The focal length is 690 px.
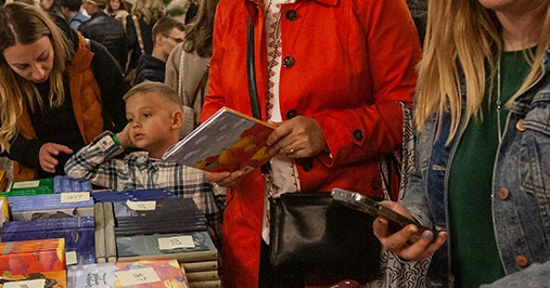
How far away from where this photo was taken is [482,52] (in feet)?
5.22

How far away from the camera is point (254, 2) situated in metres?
2.42

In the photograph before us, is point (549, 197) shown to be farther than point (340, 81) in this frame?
No

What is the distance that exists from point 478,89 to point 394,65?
0.79 meters

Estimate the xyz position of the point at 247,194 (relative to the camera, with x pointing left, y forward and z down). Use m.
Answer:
(0.10, 2.45, 0.18)

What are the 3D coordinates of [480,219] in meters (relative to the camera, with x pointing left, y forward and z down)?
(-0.44, 1.53, 0.16)

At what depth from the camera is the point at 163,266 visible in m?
1.92

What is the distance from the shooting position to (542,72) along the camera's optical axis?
1.40m

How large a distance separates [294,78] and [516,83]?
3.00ft

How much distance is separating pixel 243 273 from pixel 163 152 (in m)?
1.08

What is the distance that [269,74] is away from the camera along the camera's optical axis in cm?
238

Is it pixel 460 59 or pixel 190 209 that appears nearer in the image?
pixel 460 59

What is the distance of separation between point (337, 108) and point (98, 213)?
2.97 ft

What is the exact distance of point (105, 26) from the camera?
7.71m

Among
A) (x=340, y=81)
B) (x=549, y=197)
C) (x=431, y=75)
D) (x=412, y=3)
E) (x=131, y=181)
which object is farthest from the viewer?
(x=412, y=3)

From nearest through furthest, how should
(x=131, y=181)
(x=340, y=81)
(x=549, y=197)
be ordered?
(x=549, y=197) → (x=340, y=81) → (x=131, y=181)

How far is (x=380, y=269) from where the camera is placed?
6.69 feet

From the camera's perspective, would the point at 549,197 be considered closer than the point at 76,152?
Yes

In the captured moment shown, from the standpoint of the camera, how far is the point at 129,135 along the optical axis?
329 cm

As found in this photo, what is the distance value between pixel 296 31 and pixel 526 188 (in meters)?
1.13

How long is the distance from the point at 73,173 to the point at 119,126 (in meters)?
0.60

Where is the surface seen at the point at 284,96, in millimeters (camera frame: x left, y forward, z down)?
(-30, 2318, -156)

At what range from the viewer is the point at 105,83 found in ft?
12.1
